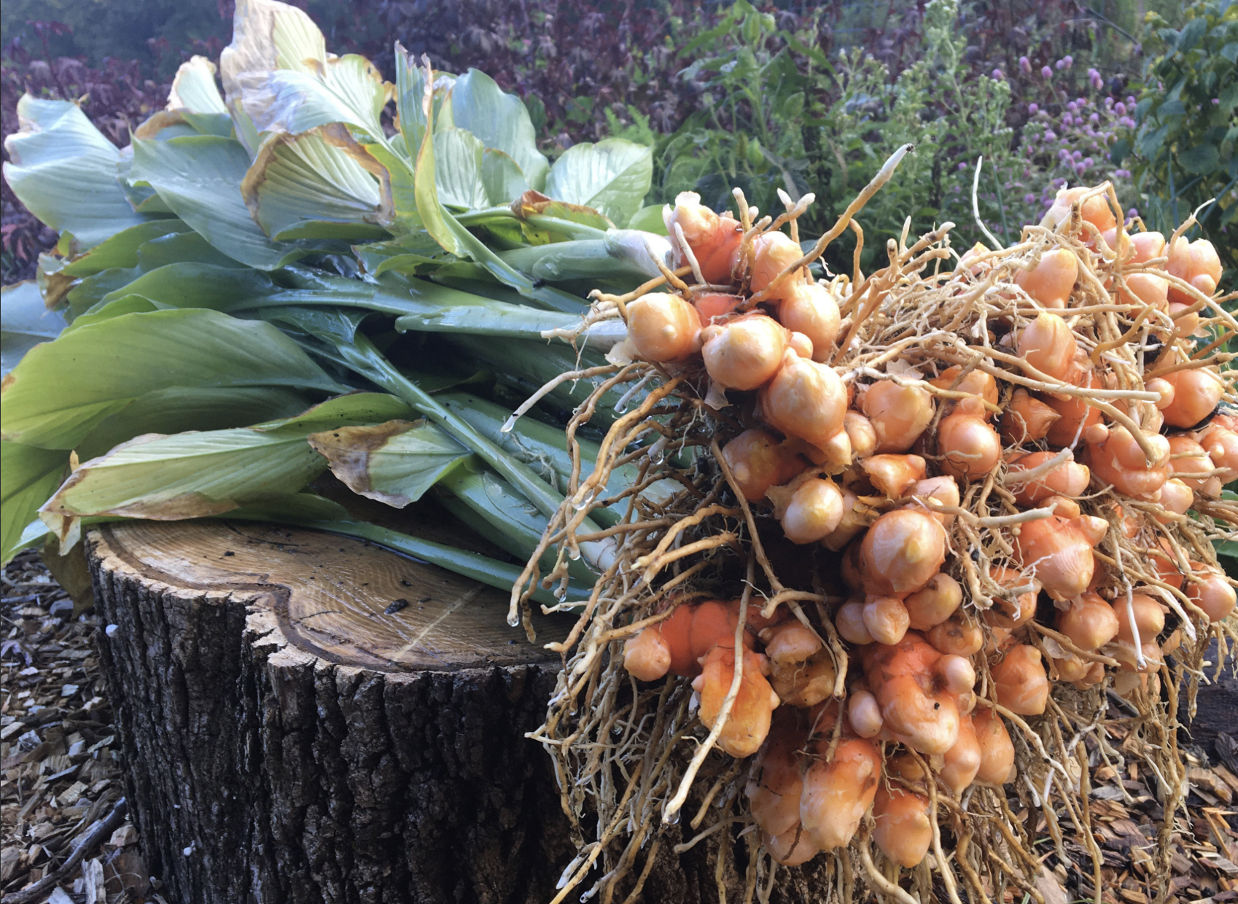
Of point (733, 281) and the broad leaf blade located at (205, 467), the camera is farther from the broad leaf blade located at (205, 467).
Between point (282, 520) and point (340, 766), the more distant from the lens is point (282, 520).
The straight-line distance between point (733, 281) and the broad leaf blade located at (205, 467) is 339 mm.
From the viewpoint of this photo, point (1043, 298) is 391 mm away.
The segment joining point (1043, 298) and point (340, 766) has a length of 376 mm.
